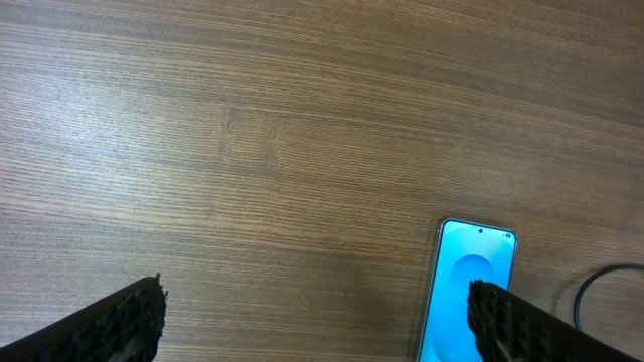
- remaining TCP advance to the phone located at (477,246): 15.3 centimeters.
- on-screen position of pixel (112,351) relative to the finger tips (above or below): Below.
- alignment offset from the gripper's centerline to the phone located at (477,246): Right 13.2 centimeters; down 9.8 centimeters.
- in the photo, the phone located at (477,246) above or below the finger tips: Above.
